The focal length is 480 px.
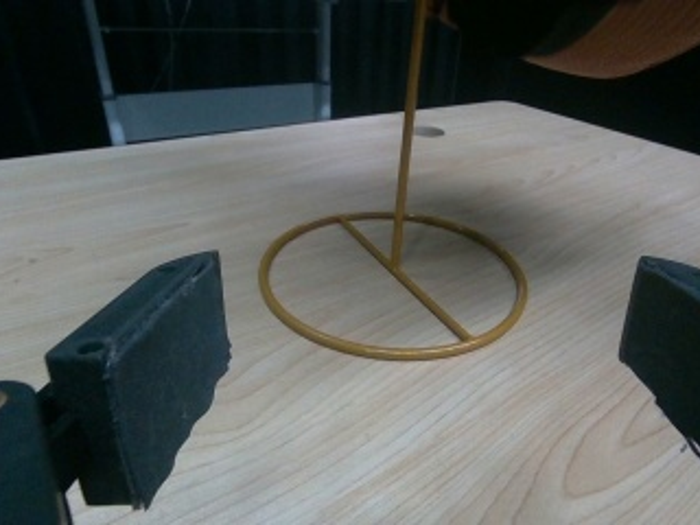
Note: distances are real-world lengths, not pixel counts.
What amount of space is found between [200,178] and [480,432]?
1.059ft

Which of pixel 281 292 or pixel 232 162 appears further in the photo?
pixel 232 162

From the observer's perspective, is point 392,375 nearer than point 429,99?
Yes

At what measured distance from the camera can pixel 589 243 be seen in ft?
1.091

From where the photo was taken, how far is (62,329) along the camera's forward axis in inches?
9.43

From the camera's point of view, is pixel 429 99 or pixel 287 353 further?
pixel 429 99

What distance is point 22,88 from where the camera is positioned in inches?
53.66

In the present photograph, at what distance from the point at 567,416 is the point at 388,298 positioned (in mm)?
110

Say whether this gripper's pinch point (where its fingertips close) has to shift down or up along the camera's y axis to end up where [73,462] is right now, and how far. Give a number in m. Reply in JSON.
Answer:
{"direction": "down", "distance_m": 0.019}

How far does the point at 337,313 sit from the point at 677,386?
186 millimetres

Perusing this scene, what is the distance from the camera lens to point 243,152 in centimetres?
47.7

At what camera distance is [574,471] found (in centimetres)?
17.3

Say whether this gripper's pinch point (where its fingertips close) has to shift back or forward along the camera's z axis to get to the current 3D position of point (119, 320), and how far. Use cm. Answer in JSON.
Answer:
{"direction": "back", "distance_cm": 4.1}

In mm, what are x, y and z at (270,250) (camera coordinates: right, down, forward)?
(-49, -7, 302)

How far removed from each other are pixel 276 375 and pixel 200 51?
5.988 ft

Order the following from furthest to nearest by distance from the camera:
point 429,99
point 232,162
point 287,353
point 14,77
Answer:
point 429,99
point 14,77
point 232,162
point 287,353

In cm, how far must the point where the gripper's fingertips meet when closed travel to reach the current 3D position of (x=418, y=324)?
13.9

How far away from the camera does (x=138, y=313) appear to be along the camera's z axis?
0.241ft

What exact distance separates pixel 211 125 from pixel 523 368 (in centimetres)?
169.2

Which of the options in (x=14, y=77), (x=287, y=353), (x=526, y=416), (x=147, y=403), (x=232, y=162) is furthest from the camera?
(x=14, y=77)

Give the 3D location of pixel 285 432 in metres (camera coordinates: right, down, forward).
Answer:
(-0.025, 0.067, 0.188)

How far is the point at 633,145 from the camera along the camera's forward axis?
0.565 metres

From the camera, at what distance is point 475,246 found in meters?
0.325

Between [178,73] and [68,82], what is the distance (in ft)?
1.287

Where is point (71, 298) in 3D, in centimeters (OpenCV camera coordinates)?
(-14.7, 1.9, 26.1)

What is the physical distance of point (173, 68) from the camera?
173.0cm

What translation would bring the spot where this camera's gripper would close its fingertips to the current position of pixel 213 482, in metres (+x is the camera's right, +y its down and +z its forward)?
(-0.065, 0.070, 0.057)
